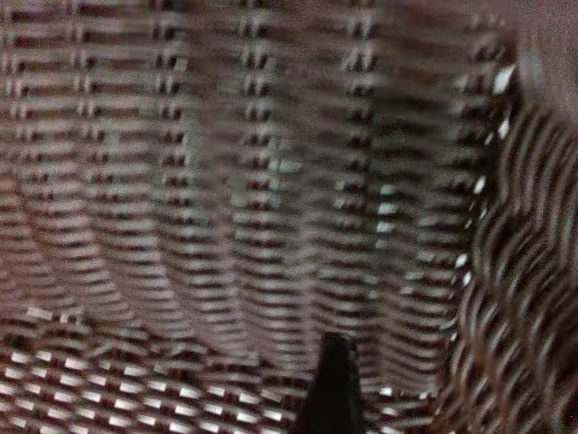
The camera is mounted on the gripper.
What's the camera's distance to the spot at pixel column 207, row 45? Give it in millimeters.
141 mm, roughly.
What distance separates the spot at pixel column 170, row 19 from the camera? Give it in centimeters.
14.0 cm from the camera.
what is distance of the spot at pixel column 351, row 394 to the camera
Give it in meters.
It's 0.098 m away.
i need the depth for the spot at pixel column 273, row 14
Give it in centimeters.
The depth is 13.2 cm.
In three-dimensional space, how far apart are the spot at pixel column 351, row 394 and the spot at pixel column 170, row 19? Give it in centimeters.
Just about 10.0 cm.
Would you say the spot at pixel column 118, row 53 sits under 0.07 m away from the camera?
no
